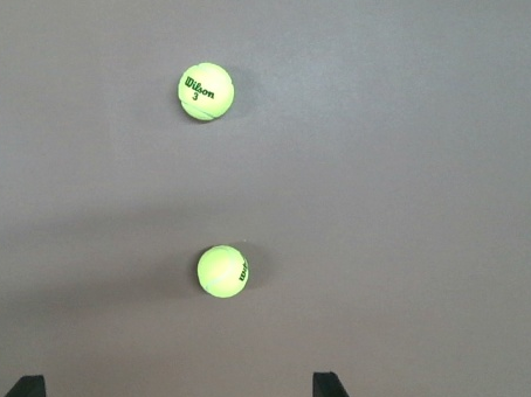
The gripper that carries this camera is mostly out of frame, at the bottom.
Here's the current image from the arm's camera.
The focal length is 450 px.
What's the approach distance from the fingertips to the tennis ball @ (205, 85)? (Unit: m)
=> Approx. 0.391 meters
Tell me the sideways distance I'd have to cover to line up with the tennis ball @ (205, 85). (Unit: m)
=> Right: 0.009 meters
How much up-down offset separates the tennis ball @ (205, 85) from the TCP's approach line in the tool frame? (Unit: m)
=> Up: 0.170 meters
